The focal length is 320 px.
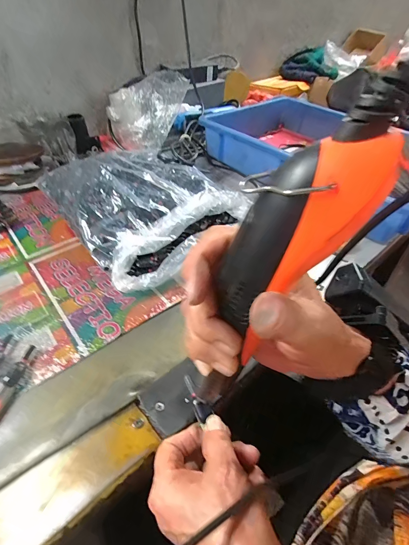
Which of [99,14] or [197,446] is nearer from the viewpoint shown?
[197,446]

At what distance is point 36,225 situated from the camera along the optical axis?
0.48 m

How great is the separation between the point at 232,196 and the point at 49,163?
38.7 cm

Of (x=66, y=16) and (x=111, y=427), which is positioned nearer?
(x=111, y=427)

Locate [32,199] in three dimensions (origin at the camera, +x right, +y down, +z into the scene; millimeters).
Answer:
(-297, -126, 536)

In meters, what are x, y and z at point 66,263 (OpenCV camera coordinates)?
(-0.187, -0.013, 0.422)

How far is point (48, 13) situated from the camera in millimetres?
544

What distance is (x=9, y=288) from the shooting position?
1.262 ft

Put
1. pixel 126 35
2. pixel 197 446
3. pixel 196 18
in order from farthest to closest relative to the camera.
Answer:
pixel 196 18 > pixel 126 35 > pixel 197 446

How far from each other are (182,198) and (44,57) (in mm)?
402

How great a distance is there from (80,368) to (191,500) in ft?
0.55

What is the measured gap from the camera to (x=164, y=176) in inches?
20.16

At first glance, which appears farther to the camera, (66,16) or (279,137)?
(279,137)

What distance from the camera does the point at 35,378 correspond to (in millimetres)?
304

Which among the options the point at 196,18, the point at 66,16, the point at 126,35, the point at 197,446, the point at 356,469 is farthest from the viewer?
the point at 196,18

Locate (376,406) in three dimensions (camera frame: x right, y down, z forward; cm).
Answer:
(12.5, 9.7, 23.7)

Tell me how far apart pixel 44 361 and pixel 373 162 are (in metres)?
0.33

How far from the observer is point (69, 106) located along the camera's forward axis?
0.65 m

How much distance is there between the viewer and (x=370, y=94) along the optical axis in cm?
77.0

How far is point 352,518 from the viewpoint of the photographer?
291 mm

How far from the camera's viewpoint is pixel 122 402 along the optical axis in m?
0.29

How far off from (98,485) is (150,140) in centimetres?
58.8

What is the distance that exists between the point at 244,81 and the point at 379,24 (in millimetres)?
1235
